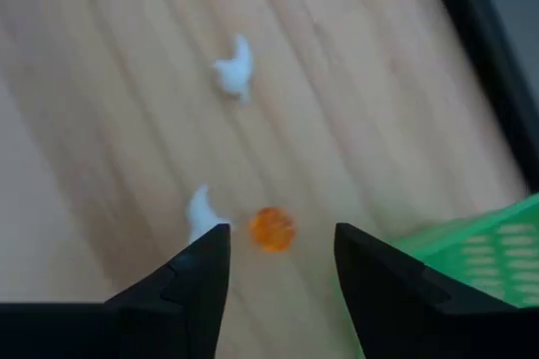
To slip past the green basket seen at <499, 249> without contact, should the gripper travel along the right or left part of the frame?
Left
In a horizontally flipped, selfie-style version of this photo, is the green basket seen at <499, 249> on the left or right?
Left
